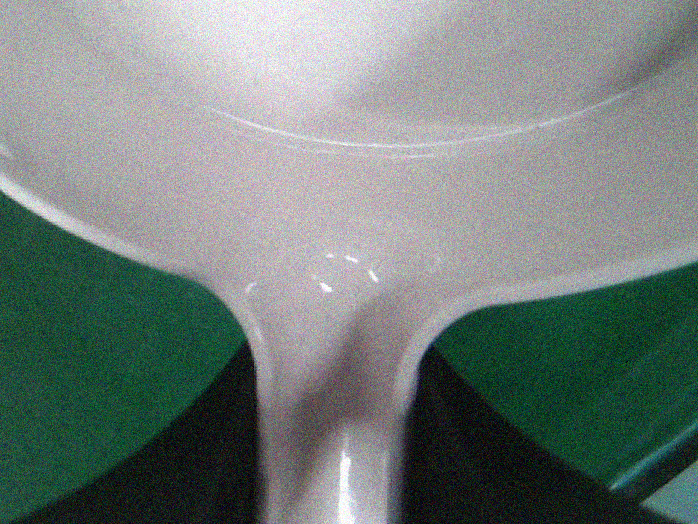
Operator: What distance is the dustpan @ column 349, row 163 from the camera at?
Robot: 13.7 cm
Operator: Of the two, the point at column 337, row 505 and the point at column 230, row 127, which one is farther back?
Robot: the point at column 230, row 127
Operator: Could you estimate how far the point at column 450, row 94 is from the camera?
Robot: 13.7 cm
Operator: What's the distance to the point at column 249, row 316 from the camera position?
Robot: 10.4 cm
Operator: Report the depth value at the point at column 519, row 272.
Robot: 10.9 cm
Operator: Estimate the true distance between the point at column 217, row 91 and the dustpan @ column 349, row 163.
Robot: 4.2 cm
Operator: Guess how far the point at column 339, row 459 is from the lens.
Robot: 9.6 cm
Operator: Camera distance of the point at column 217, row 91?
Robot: 14.6 cm
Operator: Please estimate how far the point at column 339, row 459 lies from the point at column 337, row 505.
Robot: 0.7 cm
